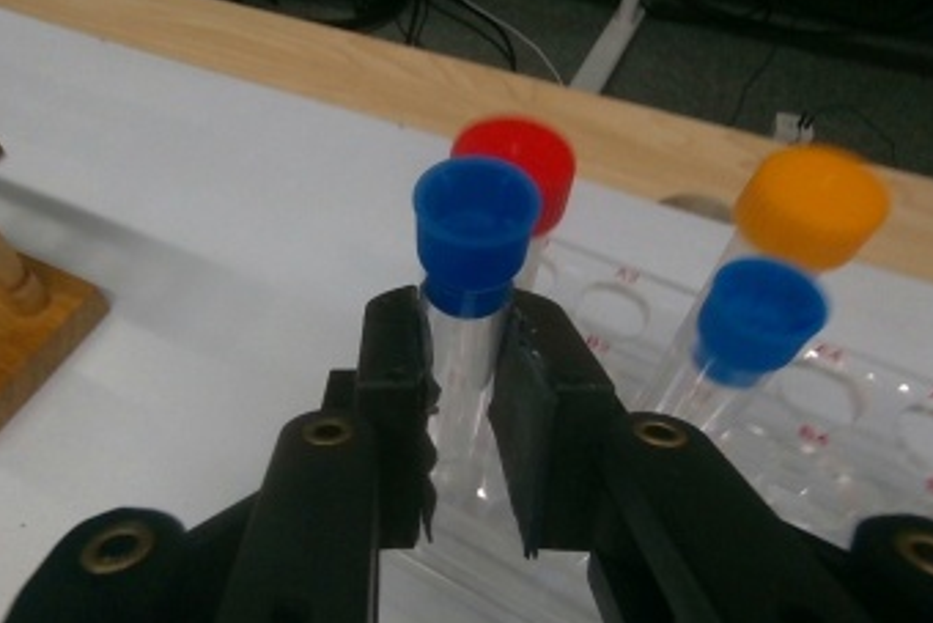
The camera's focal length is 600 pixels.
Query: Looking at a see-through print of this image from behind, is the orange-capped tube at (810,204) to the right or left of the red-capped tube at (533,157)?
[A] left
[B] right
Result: A
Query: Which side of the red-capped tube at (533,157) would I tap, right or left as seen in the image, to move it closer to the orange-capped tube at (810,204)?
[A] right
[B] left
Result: B
